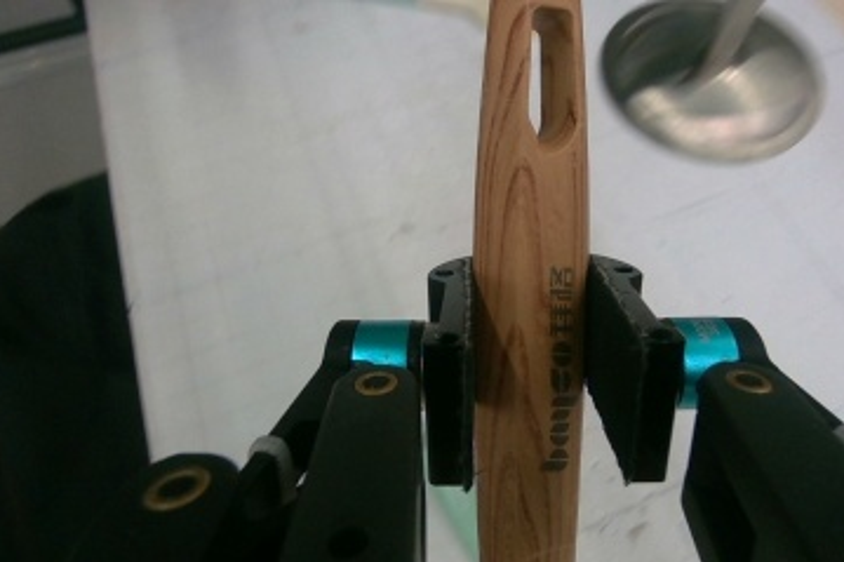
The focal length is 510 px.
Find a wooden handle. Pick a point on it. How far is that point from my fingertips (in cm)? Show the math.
Where the fingertips would meet: pixel (518, 311), depth ≈ 11.2 cm
Wooden handle: pixel (530, 222), depth ≈ 8.9 cm
Ahead = object depth - fingertip depth = 8.9 - 11.2 = -2.3 cm
Right of the fingertips ≈ 0.0 cm
Down from the fingertips ≈ -1.7 cm
Total distance = √(ahead² + right² + down²) = √((-2.3)² + 0.0² + (-1.7)²) = 2.9 cm
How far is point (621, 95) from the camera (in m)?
0.334
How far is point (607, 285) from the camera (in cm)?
8.7
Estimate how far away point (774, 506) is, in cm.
5.0
